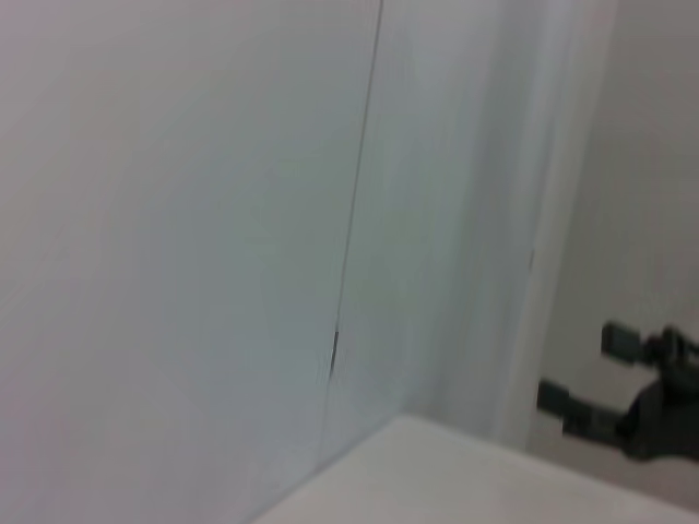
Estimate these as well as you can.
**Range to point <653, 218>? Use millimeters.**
1587 mm

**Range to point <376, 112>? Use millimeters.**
605 mm

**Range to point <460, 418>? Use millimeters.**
1112 mm

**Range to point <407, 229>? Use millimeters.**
736 mm

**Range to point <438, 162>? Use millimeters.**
767 mm

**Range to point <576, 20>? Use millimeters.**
1177 mm

